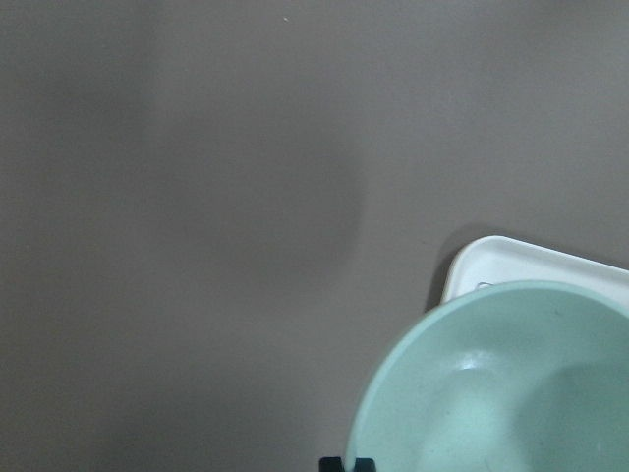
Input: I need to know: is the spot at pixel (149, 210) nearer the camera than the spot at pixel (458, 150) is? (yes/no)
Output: Yes.
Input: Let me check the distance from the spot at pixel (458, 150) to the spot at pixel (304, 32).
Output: About 5.6 inches, straight-line.
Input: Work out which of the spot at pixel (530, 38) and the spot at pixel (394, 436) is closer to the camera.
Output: The spot at pixel (394, 436), I think.
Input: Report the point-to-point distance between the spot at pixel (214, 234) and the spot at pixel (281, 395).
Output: Looks like 4.8 inches.
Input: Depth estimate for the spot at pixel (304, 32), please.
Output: About 12.4 inches from the camera.
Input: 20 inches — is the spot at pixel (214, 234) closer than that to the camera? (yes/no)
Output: Yes.
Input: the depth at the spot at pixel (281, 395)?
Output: Maybe 12.7 inches.
